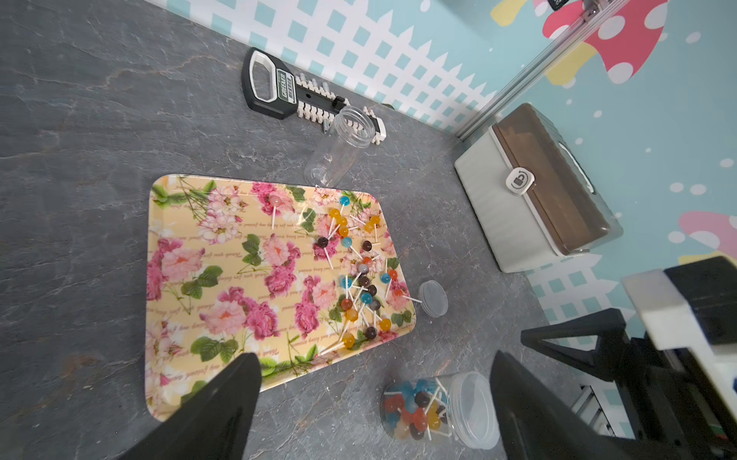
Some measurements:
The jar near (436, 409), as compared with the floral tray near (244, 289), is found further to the right in the image.
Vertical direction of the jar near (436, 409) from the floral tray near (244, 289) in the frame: down
